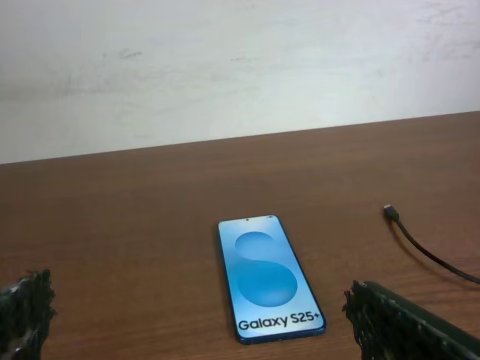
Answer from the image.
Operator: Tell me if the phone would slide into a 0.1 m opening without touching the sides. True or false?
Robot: true
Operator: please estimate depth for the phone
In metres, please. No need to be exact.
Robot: Estimated at 0.28 m.
